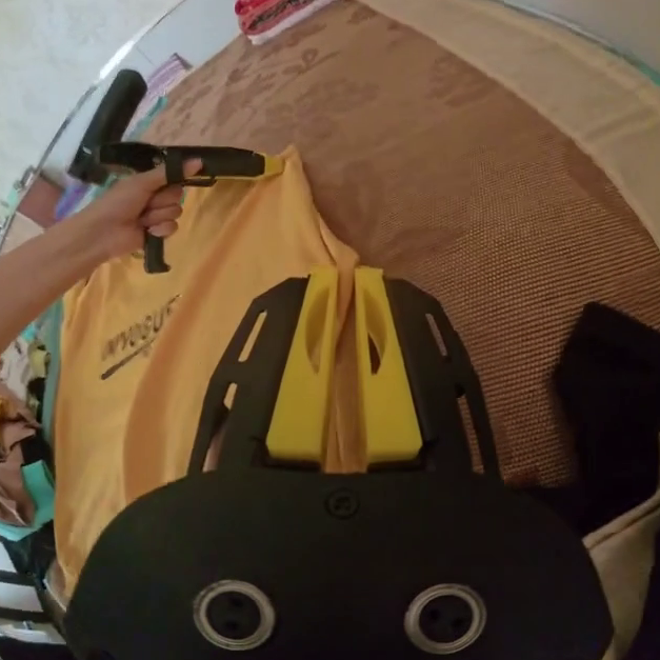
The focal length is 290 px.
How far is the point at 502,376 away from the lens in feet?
0.529

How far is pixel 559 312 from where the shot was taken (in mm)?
150

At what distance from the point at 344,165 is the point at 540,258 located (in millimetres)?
224

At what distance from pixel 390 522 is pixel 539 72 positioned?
40.2 centimetres

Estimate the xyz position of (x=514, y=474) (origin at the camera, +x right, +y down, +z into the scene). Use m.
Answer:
(0.104, 0.088, 0.143)

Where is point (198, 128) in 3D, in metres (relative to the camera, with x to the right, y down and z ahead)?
(-0.348, -0.498, 0.594)

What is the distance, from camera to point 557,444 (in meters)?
0.134

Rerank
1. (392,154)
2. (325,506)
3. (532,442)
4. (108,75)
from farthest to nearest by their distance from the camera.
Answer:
(108,75)
(392,154)
(532,442)
(325,506)

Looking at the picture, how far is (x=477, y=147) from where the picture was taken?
20.9cm

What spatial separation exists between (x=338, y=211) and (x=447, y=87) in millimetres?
206

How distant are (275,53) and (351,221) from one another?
2.459 ft

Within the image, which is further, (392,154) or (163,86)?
(163,86)

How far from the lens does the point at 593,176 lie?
0.149 meters

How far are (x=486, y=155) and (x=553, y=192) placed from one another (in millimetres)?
70

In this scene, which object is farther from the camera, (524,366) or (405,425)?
(524,366)

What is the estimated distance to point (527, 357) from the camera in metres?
0.155

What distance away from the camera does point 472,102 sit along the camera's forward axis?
224mm

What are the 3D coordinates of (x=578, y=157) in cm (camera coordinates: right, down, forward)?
(20.3, -12.8, 15.7)

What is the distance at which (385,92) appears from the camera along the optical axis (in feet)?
0.973

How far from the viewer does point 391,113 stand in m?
0.279

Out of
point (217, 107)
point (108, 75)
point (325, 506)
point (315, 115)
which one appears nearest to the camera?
point (325, 506)

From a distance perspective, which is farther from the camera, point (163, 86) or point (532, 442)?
point (163, 86)

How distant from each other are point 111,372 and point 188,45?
1.752m
